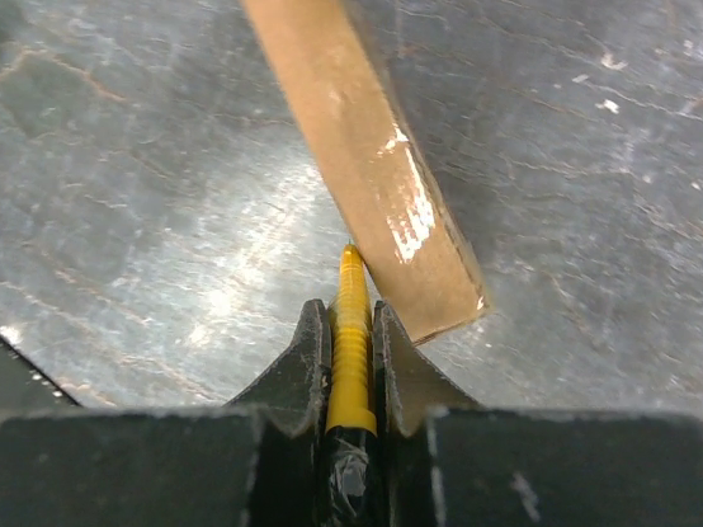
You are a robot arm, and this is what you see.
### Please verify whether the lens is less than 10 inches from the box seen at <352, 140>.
yes

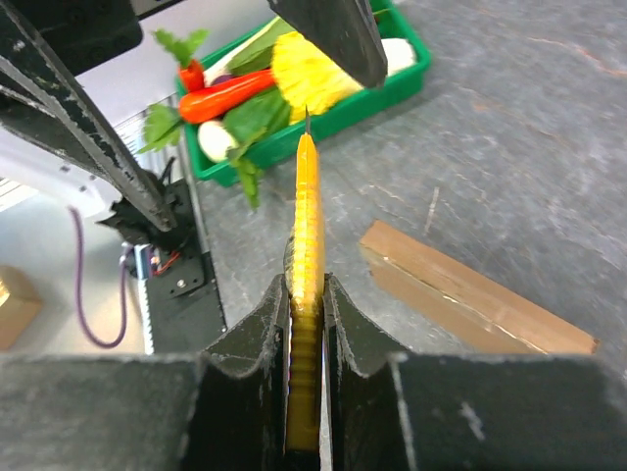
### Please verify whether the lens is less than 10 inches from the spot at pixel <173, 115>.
no

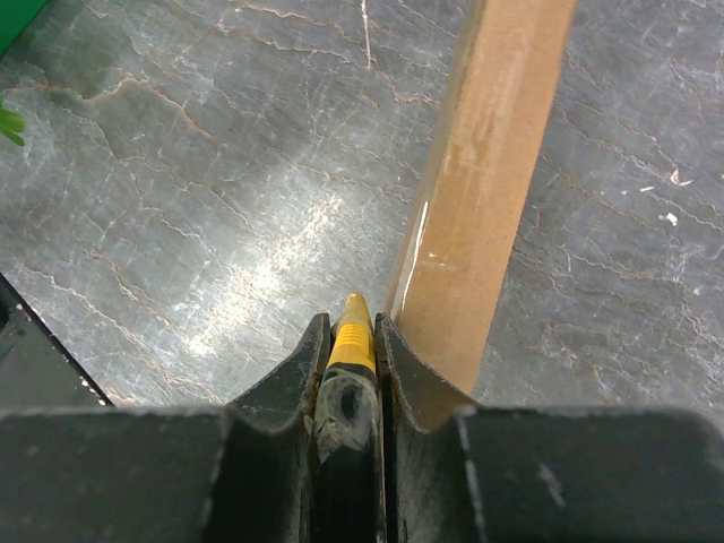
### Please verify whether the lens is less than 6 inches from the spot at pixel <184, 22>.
no

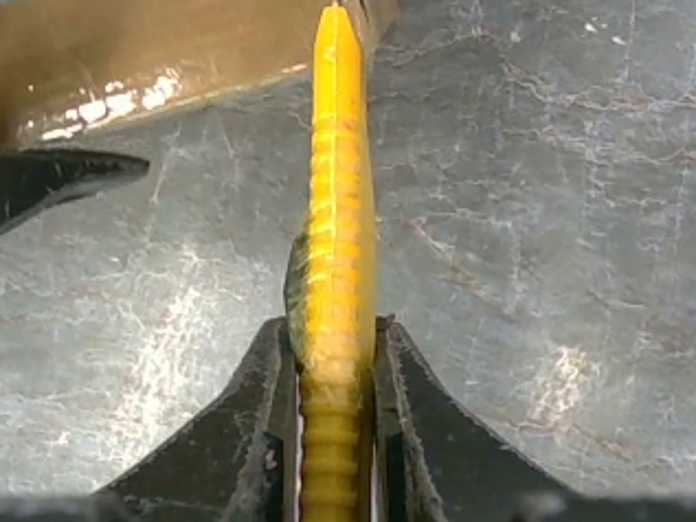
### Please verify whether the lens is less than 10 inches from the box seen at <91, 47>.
yes

